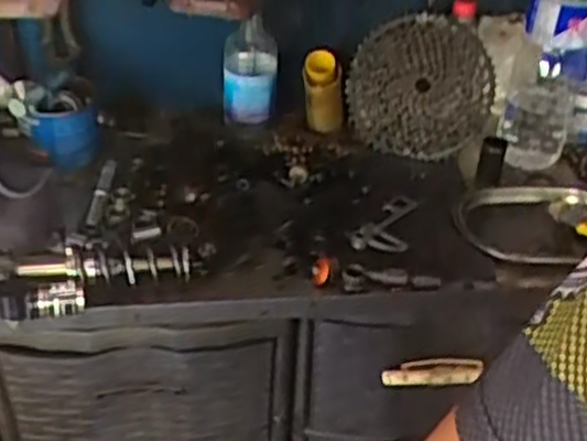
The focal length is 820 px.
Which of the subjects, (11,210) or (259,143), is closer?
(11,210)

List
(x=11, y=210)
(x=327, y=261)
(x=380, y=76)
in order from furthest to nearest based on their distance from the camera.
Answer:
(x=380, y=76), (x=11, y=210), (x=327, y=261)

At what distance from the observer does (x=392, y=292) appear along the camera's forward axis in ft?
2.87

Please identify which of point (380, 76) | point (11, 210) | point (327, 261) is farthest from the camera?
point (380, 76)

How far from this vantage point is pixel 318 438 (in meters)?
1.03

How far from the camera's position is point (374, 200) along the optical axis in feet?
3.32

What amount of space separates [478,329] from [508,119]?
0.32 meters

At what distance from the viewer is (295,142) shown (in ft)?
3.64

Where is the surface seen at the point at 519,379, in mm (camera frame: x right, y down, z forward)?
(98, 69, 356)

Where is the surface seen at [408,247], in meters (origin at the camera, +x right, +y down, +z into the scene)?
(0.129, 0.030, 0.930)

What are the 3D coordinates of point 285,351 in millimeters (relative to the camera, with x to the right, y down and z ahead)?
(-9, 146, 925)

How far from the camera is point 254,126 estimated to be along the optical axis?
44.99 inches

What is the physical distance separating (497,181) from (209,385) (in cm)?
46.3

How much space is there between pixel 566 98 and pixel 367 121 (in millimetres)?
266

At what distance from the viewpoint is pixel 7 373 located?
3.002ft

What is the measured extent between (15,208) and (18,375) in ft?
0.66

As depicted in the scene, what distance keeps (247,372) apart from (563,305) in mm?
607

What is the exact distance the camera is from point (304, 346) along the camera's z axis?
3.041 ft

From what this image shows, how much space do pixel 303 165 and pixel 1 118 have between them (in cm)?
43.8

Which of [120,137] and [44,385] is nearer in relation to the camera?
[44,385]

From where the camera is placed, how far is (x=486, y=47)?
1.08 metres

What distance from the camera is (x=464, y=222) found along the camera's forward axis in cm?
97.4

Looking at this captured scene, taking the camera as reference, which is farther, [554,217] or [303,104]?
[303,104]
